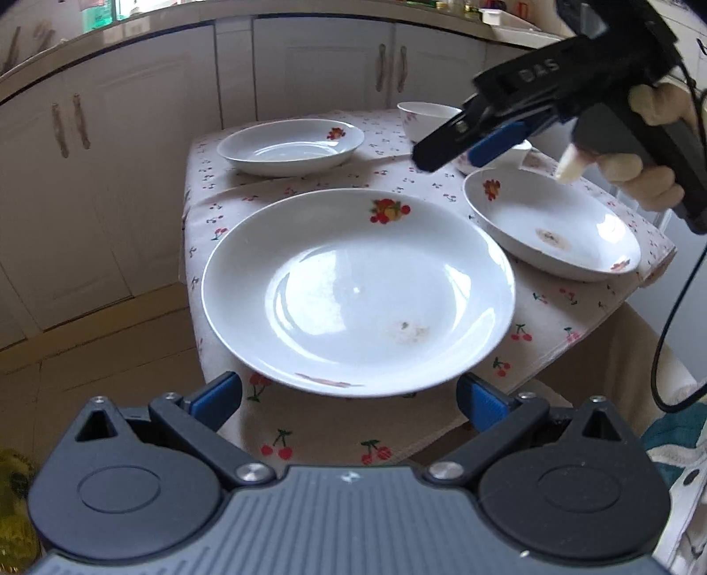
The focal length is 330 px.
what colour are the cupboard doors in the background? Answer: white or off-white
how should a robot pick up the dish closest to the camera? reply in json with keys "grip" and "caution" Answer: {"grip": "hold it gently by the rim and keep it level", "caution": "it looks breakable and glossy, so don't squeeze hard or let it slip"}
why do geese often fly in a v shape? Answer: it helps them save energy by riding the air pushed up by the bird ahead.
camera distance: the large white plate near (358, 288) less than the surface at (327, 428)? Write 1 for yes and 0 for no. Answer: 0
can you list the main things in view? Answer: plates, bowls, a patterned tablecloth, cupboards, a gloved hand, grippers
